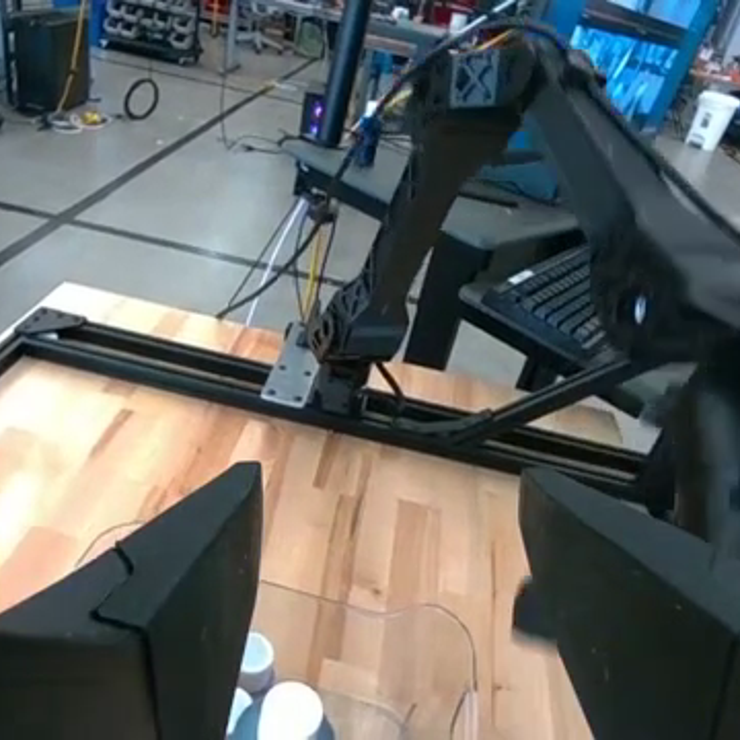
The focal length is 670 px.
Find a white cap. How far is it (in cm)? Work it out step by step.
Position in the image: (292, 701)
Edges: (262, 711), (323, 711)
Apparent size = 323 − 262 = 61 px
Real size ≈ 2.8 cm
Distance from the camera = focal length × real size / apparent size = 670 × 2.8 / 61 = 30.8 cm
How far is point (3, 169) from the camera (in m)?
3.423
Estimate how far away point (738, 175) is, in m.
4.899
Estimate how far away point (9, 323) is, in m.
2.305
